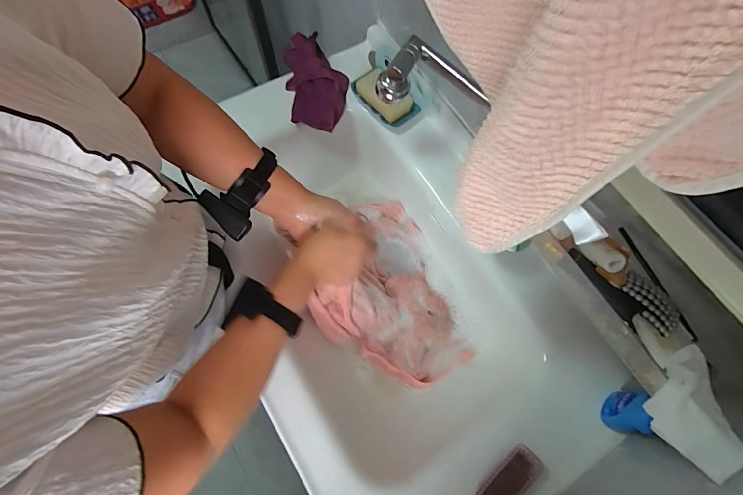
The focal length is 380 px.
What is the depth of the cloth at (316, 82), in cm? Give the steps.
Edges: (315, 32), (322, 131)
Actual size ≈ 18.4 cm
Apparent size = √((322 − 315)² + (131 − 32)²) = 99 px
Distance from the camera = focal length × actual size ÷ apparent size = 380 × 18.4 ÷ 99 = 70.6 cm
